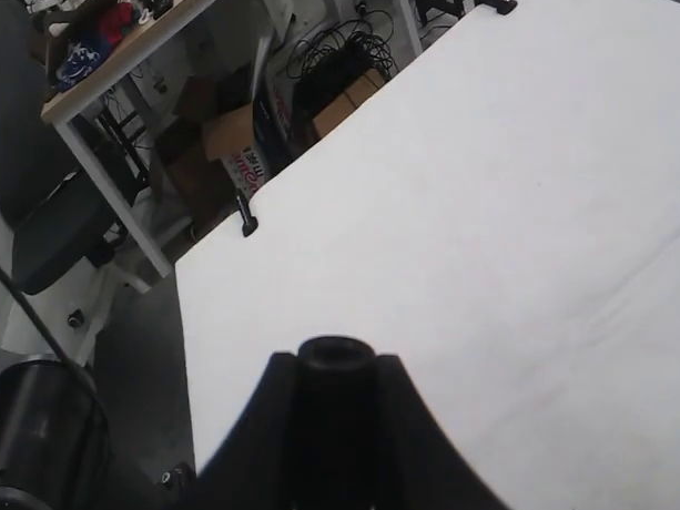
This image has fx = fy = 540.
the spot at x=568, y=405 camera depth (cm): 30.7
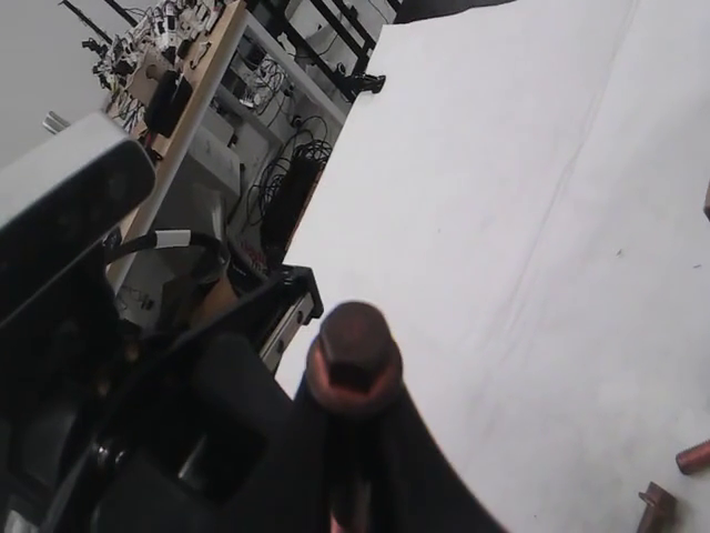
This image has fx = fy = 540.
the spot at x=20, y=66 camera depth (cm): 237.4
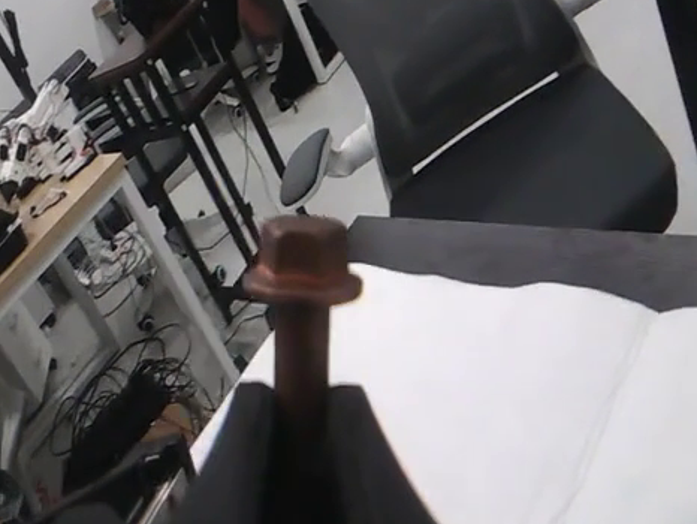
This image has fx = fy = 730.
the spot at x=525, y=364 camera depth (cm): 50.2
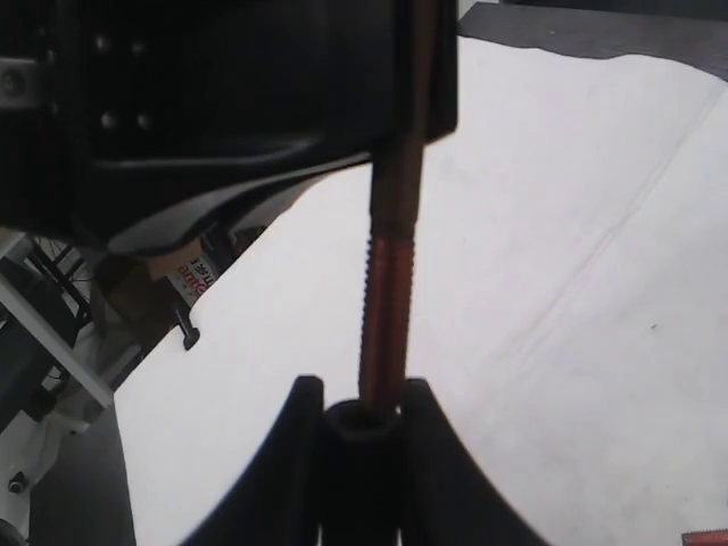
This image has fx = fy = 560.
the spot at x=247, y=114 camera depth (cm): 9.2
